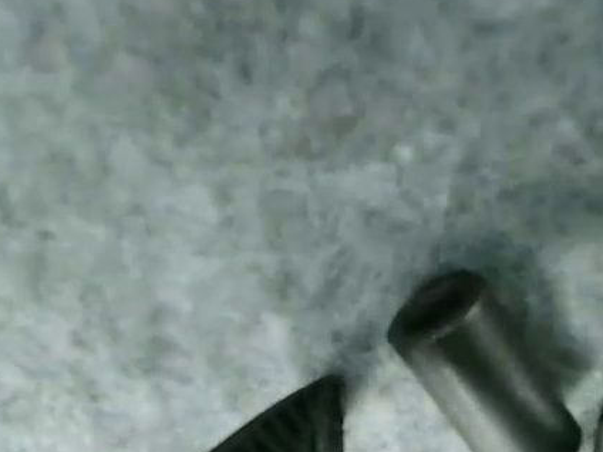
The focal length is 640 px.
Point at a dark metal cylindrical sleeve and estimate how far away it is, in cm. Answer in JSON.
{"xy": [485, 380], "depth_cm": 9.7}
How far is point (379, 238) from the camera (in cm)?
9.7
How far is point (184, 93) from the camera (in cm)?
8.8
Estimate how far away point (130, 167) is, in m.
0.094
